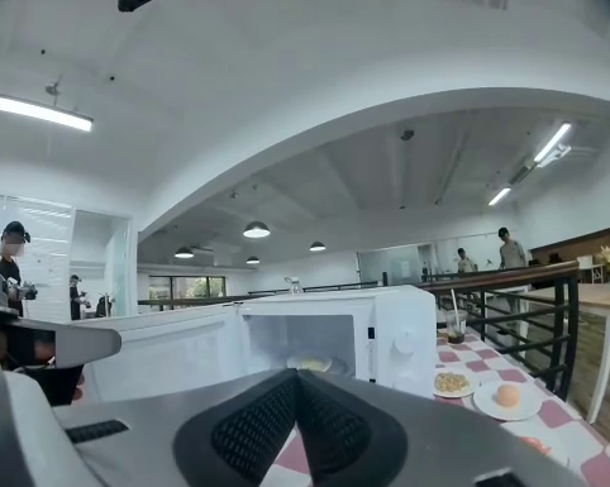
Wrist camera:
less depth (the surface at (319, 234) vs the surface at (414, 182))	the surface at (414, 182)
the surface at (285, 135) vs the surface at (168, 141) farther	the surface at (168, 141)
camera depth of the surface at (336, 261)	17 ft
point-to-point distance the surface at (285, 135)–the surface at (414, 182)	12 ft
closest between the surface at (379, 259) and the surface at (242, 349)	the surface at (242, 349)
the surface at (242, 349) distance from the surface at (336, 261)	16 ft
